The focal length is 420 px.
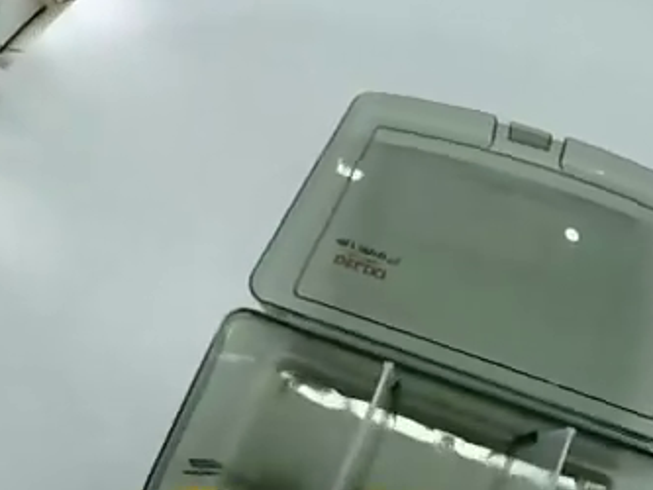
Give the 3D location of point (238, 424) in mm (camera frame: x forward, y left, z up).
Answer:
(151, 35, -71)

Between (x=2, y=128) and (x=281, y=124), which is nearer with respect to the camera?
(x=281, y=124)

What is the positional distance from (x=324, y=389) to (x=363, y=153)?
0.10 metres

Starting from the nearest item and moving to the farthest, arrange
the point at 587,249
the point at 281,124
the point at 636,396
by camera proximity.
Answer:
the point at 636,396 < the point at 587,249 < the point at 281,124

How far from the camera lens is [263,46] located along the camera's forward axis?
0.937 feet

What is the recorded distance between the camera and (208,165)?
0.23m

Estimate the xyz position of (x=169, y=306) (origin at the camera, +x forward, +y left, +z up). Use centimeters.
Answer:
(18.8, 7.5, -2.8)

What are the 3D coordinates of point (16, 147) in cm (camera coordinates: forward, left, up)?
(31.9, 29.9, 11.0)

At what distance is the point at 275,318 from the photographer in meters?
0.13

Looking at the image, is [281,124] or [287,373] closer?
[287,373]

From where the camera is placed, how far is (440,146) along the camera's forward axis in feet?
0.56

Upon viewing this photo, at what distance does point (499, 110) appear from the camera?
0.21m

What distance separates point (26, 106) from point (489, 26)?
462mm

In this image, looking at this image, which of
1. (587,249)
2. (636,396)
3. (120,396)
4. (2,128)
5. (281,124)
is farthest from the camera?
(2,128)

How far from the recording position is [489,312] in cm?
12.9

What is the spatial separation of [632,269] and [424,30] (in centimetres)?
21.2

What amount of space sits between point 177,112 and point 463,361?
0.24 metres

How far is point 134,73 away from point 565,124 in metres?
0.33

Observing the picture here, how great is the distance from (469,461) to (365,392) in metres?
0.05

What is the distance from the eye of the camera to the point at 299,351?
157 mm

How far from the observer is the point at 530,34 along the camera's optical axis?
0.806ft

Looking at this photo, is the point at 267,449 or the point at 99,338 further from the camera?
the point at 99,338

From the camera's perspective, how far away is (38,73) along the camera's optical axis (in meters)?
0.41
